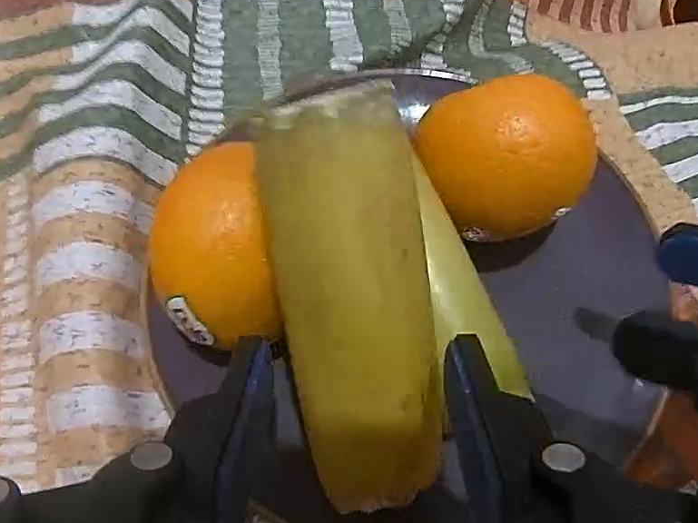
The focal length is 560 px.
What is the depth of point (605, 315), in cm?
19.4
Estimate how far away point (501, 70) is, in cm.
27.5
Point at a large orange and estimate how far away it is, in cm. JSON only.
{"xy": [213, 281], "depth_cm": 14.6}
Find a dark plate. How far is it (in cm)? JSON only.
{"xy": [596, 257], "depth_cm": 20.8}
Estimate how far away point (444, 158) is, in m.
0.179
